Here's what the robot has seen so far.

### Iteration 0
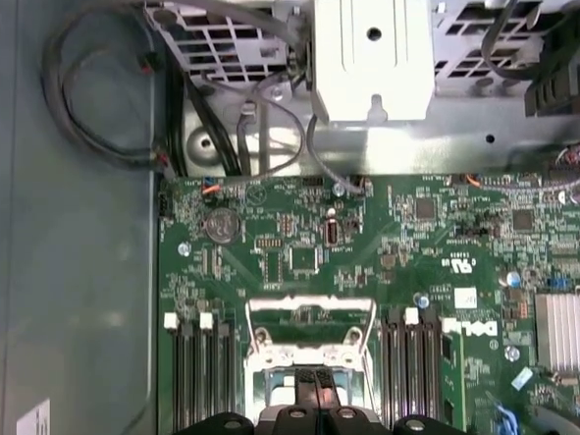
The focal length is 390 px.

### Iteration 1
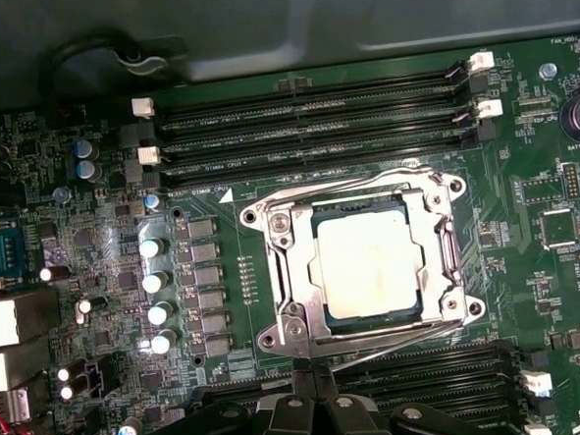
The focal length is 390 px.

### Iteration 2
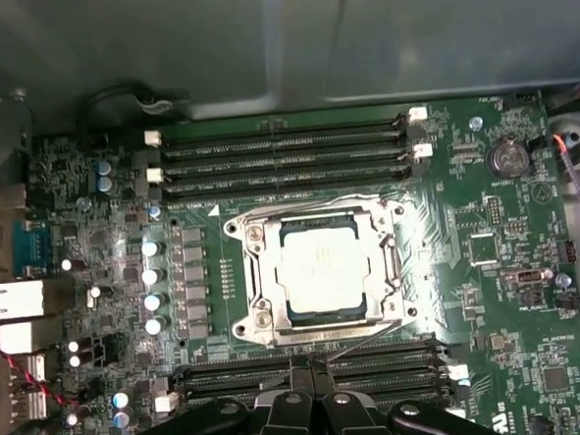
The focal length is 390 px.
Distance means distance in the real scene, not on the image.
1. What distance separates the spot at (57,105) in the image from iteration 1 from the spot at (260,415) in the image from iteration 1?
0.140 metres.
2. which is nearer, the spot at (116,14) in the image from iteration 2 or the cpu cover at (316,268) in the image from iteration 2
The spot at (116,14) in the image from iteration 2.
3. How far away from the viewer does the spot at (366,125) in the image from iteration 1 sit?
0.176 metres.
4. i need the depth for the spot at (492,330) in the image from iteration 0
0.231 metres.
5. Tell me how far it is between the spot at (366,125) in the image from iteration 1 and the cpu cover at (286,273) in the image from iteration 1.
0.075 metres.
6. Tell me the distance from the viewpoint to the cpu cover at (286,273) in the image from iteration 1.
0.169 metres.
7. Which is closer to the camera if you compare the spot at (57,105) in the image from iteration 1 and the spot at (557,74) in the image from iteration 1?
The spot at (57,105) in the image from iteration 1.
